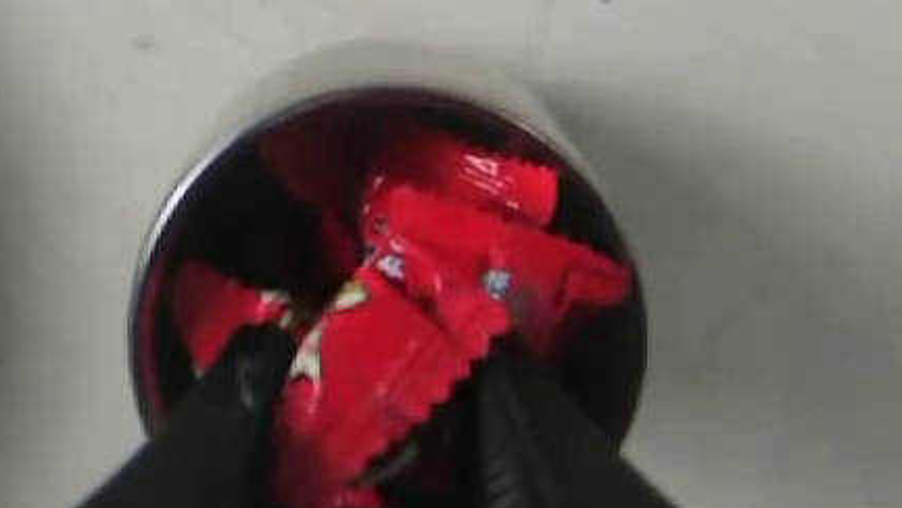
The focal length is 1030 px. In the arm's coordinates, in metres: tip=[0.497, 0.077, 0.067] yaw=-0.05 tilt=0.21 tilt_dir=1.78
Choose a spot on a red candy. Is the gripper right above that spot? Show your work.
Red candy: pixel (393, 391)
Where the gripper would land: (382, 397)
Error right in the image ≈ 0.002 m
Error up in the image ≈ 0.008 m
Image right, in the arm's axes = (cos(yaw), sin(yaw)) = (cos(-0.05), sin(-0.05)) = (0.999, -0.050)
Image up, in the arm's axes = (-sin(yaw), cos(yaw)) = (0.050, 0.999)
Move = error right × image right + error up × image up = 0.002 × (0.999, -0.050) + 0.008 × (0.050, 0.999) = (0.002, 0.008) m
New position = tip + move = (0.497, 0.077) + (0.002, 0.008) = (0.499, 0.085) m
Distance to move = √(0.002² + 0.008²) = 0.008 m
Lined up (within 0.02 m)? 0.008 < 0.02, so yes
